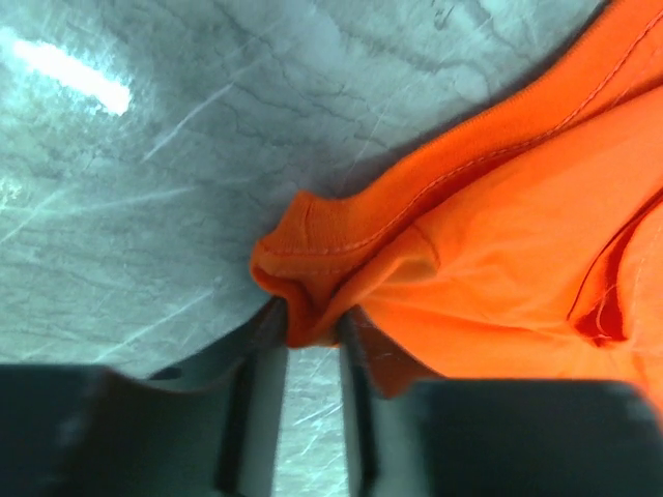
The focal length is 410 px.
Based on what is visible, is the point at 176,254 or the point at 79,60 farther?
the point at 176,254

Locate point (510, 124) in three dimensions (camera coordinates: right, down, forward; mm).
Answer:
(55, -39, 124)

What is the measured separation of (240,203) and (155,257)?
33mm

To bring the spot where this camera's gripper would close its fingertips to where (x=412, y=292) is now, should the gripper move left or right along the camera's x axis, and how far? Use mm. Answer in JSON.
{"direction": "right", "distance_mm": 36}

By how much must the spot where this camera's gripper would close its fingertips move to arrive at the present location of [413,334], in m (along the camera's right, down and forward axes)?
(0.040, 0.016, 0.015)

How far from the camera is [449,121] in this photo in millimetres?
124

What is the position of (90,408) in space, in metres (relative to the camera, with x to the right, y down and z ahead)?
(-0.020, 0.013, 0.033)

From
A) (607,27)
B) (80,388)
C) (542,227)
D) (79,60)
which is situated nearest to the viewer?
(80,388)

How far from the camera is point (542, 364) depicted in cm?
20.5

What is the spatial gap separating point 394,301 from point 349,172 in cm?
5.2

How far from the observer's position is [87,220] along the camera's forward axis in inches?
4.50

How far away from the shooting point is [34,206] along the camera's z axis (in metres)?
0.108

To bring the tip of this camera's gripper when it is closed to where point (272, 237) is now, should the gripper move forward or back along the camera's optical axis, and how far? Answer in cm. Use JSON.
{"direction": "back", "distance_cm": 2.0}

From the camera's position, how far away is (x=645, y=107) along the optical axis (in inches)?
4.90

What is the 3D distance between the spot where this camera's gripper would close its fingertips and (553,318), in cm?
11.1

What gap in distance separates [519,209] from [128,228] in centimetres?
12.3

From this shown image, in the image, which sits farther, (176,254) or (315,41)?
(176,254)

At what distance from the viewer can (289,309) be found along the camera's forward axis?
0.444 feet

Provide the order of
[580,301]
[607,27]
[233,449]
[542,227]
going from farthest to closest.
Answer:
[580,301]
[542,227]
[607,27]
[233,449]

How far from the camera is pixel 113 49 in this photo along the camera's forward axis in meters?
0.091

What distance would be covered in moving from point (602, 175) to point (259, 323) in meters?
0.122

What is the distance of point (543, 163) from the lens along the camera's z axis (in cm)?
12.6

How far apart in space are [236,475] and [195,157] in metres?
0.079

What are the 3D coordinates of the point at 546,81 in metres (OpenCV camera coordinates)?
(0.064, -0.051, 0.119)

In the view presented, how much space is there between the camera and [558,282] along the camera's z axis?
0.545ft

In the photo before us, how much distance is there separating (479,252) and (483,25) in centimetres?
6.9

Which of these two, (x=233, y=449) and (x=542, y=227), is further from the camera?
(x=542, y=227)
